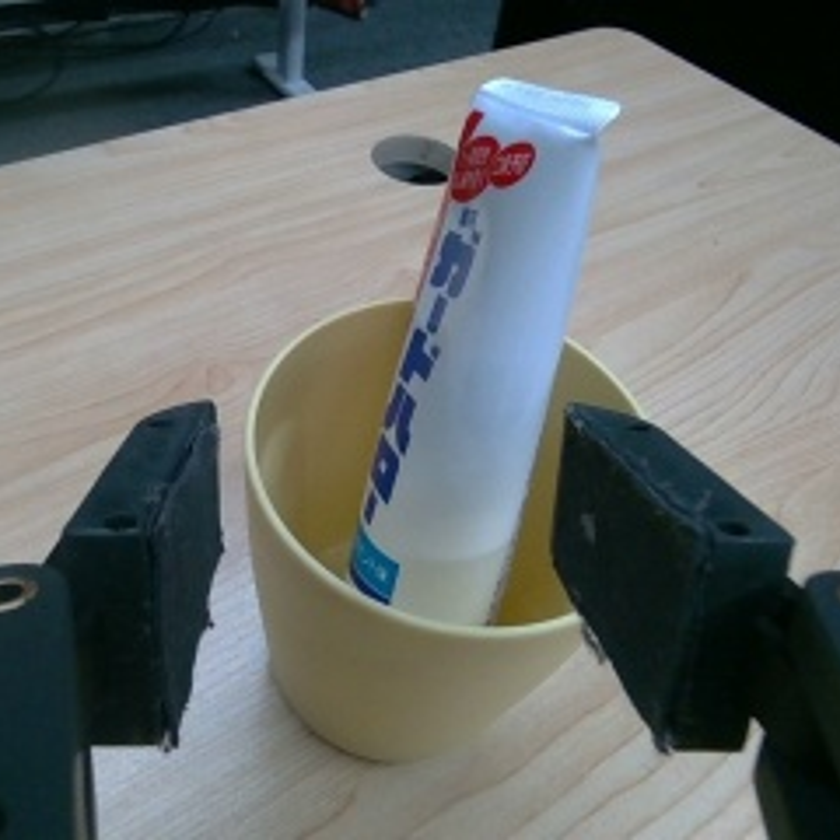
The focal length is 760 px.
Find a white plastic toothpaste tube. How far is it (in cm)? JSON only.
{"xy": [481, 351], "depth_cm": 14.3}
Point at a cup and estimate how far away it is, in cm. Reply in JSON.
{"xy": [393, 680], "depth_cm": 15.0}
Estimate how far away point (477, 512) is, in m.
0.157
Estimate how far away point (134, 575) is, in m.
0.073
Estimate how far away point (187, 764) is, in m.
0.205
